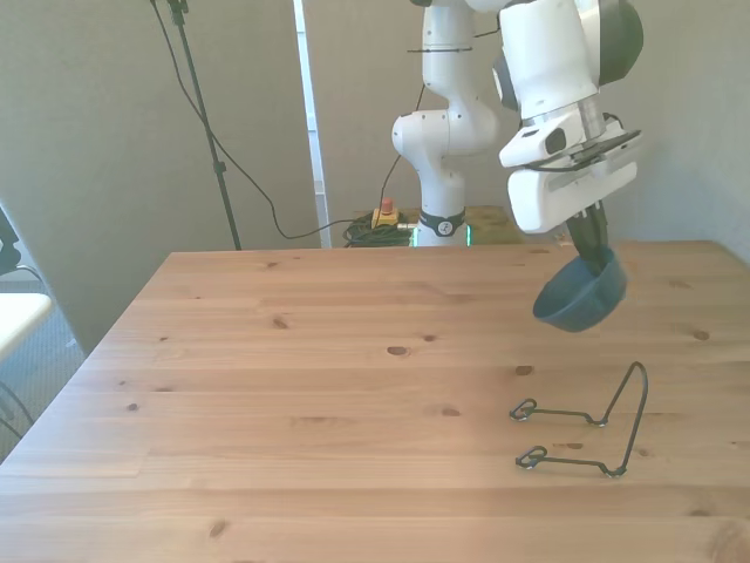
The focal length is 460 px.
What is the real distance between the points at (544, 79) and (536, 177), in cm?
10.9
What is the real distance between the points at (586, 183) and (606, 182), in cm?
3.8
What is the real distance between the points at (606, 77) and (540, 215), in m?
0.223
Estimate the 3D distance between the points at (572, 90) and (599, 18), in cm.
12.8
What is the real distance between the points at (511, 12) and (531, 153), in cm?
15.5
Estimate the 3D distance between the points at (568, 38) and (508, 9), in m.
0.074
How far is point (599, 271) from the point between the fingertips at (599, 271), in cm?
1.2
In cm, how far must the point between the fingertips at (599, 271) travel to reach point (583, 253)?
3.5
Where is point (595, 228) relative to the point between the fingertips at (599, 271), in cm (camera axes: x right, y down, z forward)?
-1.5, -5.4, -2.2
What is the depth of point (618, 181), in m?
0.581
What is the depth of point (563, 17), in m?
0.486
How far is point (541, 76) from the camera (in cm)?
50.6
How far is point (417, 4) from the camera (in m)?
0.871
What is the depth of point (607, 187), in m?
0.572
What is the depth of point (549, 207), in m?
0.523
